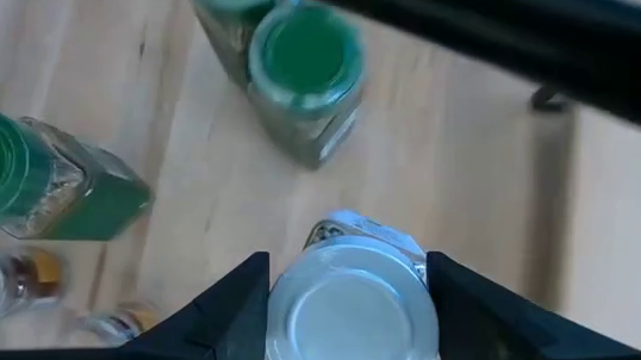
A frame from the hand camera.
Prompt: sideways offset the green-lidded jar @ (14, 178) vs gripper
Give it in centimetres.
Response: Left 11.9 centimetres.

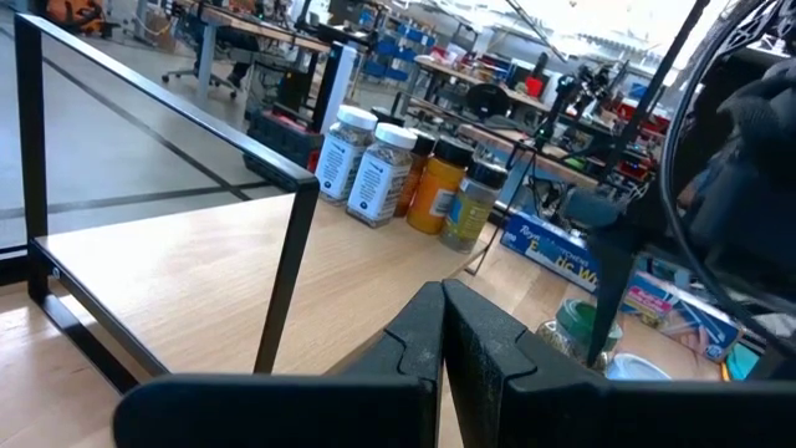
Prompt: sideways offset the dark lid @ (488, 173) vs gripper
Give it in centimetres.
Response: Right 8.3 centimetres.

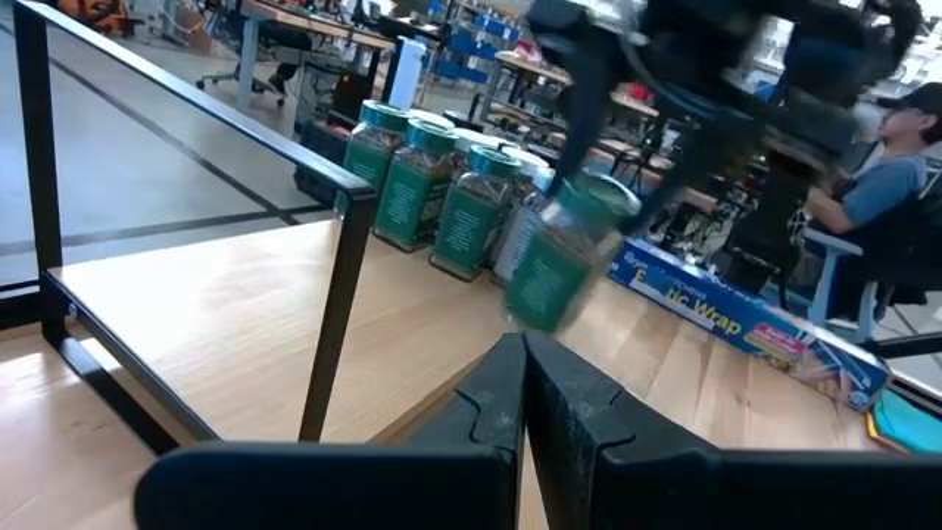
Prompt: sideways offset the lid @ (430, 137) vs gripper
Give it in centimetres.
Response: Left 4.7 centimetres.

